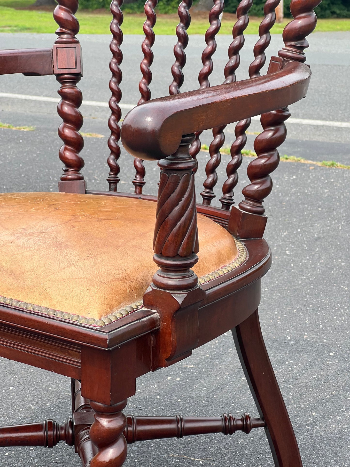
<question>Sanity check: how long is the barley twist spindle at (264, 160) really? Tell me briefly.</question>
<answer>I'd put the barley twist spindle at (264, 160) at 19 centimeters.</answer>
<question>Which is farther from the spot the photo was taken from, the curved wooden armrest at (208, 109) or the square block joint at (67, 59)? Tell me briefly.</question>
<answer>It's the square block joint.</answer>
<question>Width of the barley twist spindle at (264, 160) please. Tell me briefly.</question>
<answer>I'd estimate 4 centimeters.</answer>
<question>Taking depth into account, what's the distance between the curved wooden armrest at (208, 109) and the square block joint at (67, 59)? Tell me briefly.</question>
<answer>About 66 centimeters apart.</answer>
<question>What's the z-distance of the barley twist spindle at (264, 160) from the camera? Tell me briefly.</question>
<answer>Close to 151 centimeters.</answer>
